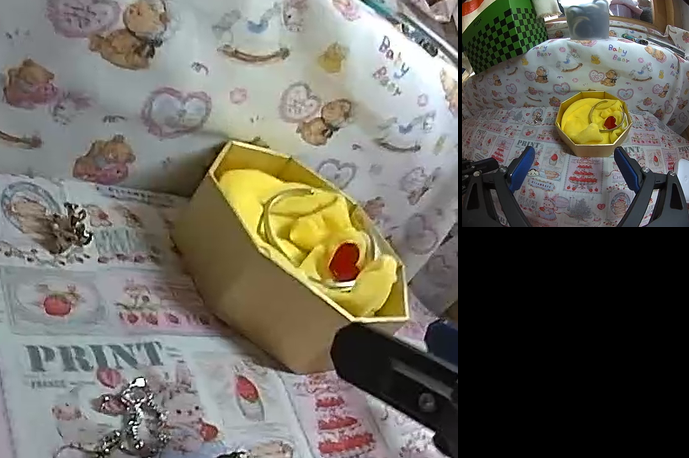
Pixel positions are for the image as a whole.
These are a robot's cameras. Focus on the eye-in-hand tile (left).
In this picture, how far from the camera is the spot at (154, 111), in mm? About 239 mm
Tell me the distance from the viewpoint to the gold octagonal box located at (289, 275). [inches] About 8.2 in
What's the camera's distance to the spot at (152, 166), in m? About 0.266 m
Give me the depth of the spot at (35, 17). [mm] About 183 mm
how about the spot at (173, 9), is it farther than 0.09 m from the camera Yes
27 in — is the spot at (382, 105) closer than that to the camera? Yes
